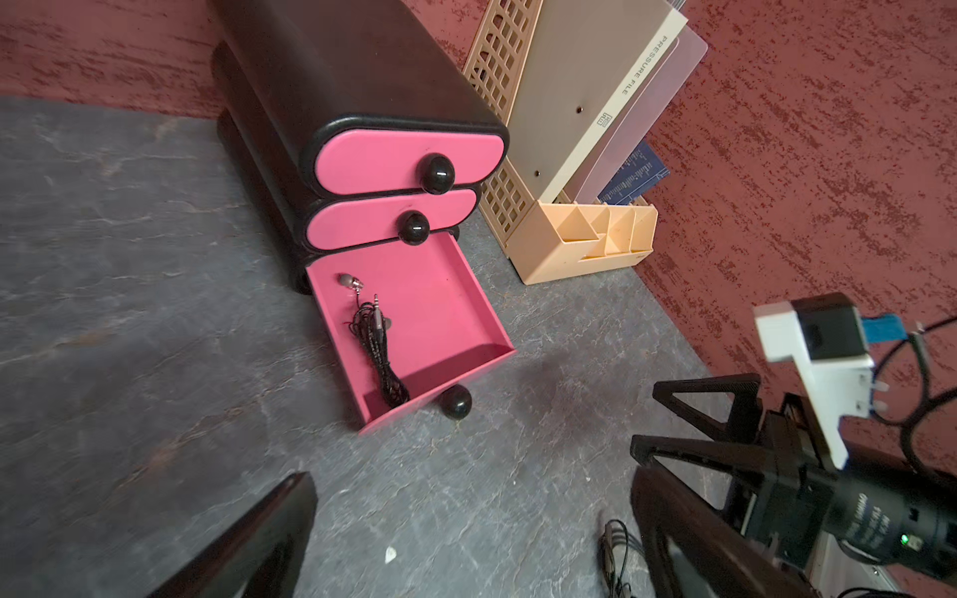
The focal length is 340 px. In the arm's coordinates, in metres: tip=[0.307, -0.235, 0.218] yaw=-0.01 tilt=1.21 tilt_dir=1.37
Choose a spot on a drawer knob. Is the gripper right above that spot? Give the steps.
Drawer knob: at (436, 171)
Spot straight below the gripper: (343, 553)
Gap right in the image ≈ -0.009 m (measured in the arm's xy plane; from this camera angle, the point appears right of the landing spot)
Gap up in the image ≈ 0.215 m
Image right, in the arm's axes = (cos(yaw), sin(yaw)) = (cos(-0.01), sin(-0.01)) = (1.000, -0.010)
Image up, in the arm's axes = (-sin(yaw), cos(yaw)) = (0.010, 1.000)
Move = gap right · image right + gap up · image up = -0.009 · (1.000, -0.010) + 0.215 · (0.010, 1.000) = (-0.007, 0.215) m
Goal = tip + move = (0.307, -0.235) + (-0.007, 0.215) = (0.300, -0.020) m
Distance to move = √((-0.007)² + 0.215²) = 0.215 m
Lined up (within 0.02 m)? 0.215 ≥ 0.02, so no
